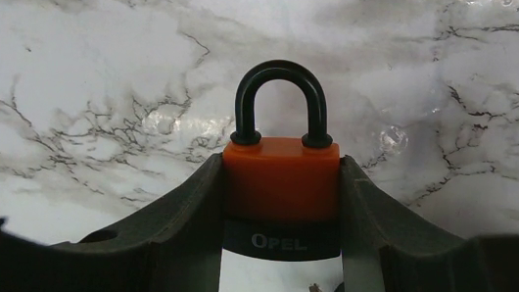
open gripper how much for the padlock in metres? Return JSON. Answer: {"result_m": 0.040}
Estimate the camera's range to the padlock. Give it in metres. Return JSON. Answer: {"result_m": 0.132}
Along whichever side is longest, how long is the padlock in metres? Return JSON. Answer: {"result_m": 0.070}
